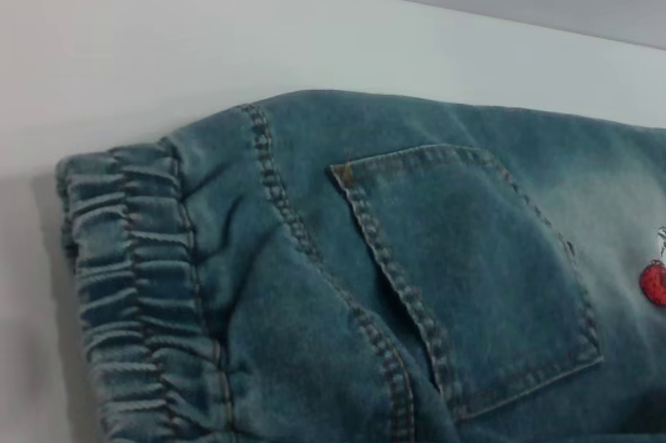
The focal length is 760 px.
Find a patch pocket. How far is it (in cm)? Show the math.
Pixel: (479, 267)
Edges: (421, 147), (538, 387)
Apparent span = √((538 - 421)² + (387 - 147)²) = 267 px
Real span ≈ 11.9 cm
Depth = focal length · real span / apparent span = 760 · 11.9 / 267 = 33.9 cm
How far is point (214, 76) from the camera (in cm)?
34.7
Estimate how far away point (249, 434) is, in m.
0.241
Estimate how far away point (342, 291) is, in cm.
28.5
